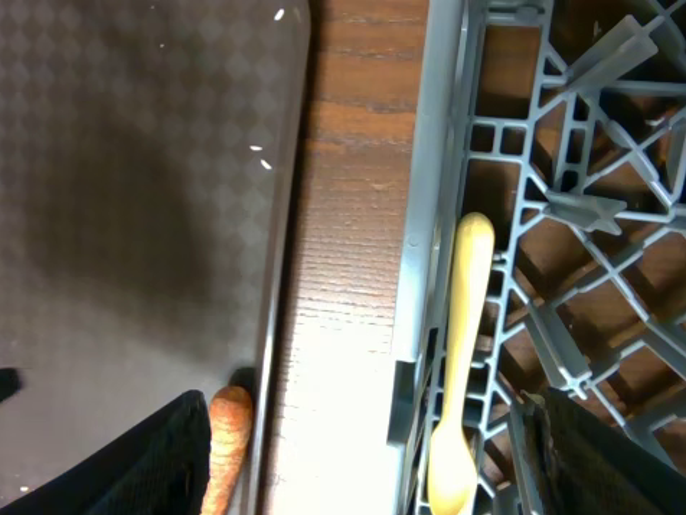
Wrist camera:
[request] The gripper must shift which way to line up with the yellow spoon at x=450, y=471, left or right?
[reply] right
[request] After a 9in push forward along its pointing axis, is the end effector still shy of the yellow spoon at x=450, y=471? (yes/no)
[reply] no
